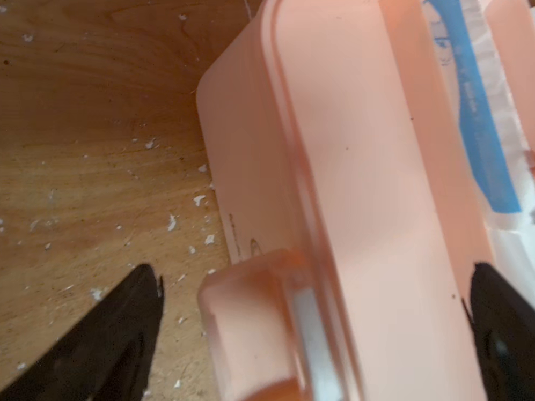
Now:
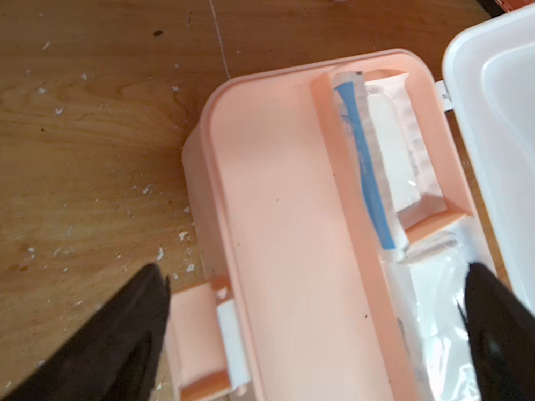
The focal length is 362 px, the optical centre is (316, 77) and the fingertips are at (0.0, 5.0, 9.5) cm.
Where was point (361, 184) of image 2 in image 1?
[461, 129]
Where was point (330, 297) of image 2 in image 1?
[414, 273]
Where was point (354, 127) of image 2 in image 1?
[458, 50]
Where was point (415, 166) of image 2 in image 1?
[514, 110]
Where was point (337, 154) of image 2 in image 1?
[419, 91]
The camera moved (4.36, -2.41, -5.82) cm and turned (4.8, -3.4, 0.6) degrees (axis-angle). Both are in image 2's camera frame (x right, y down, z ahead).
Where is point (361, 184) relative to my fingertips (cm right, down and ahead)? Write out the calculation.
In image 1: (461, 129)
Lens distortion: small
Without the rotation = (461, 129) rotated by (-4.8, 3.4, -0.6) degrees = (490, 161)
Disparity in x = 490 - 361 = 129 px
Pixels from centre = 490 - 316 = 174 px
Depth = (focal length × move right - pixels from centre × move ahead) / disparity = (362 × 4.36 - 174 × (-5.82)) / 129 = (1578.32 - (-1012.68)) / 129 = 2591 / 129 = 20.1 cm
Right of the camera ≈ 2.5 cm
Down from the camera ≈ 5.6 cm
Offset = (right, down, depth) - fingertips = (2.5, 5.6, 20.1) - (0.0, 5.0, 9.5) = (2.5, 0.6, 10.6) cm
Between the fingers? no
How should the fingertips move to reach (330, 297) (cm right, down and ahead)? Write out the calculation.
In image 1: (414, 273)
Lens distortion: small
Without the rotation = (414, 273) rotated by (-4.8, 3.4, -0.6) degrees = (446, 317)
Disparity in x = 446 - 330 = 116 px
Pixels from centre = 446 - 316 = 130 px
Depth = (focal length × move right - pixels from centre × move ahead) / disparity = (362 × 4.36 - 130 × (-5.82)) / 116 = (1578.32 - (-756.6)) / 116 = 2334.92 / 116 = 20.1 cm
Right of the camera ≈ 0.8 cm
Down from the camera ≈ 11.4 cm
Offset = (right, down, depth) - fingertips = (0.8, 11.4, 20.1) - (0.0, 5.0, 9.5) = (0.8, 6.4, 10.6) cm
Between the fingers? no
